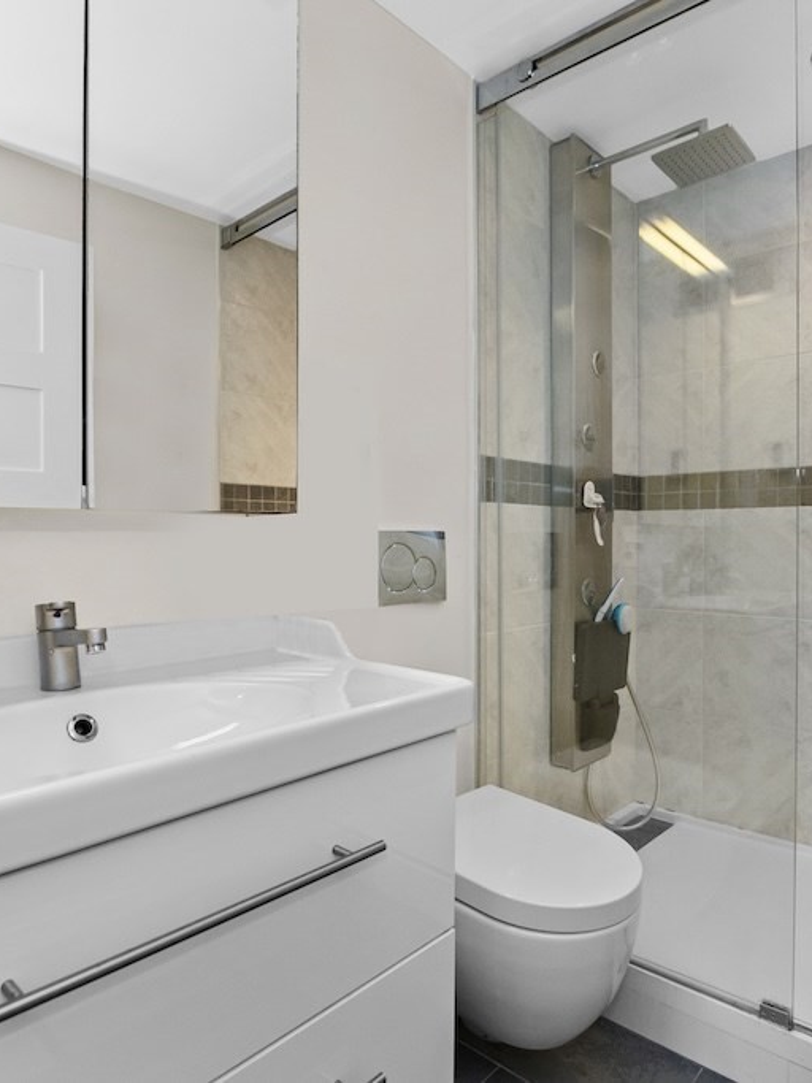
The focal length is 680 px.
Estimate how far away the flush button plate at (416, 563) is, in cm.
153.2
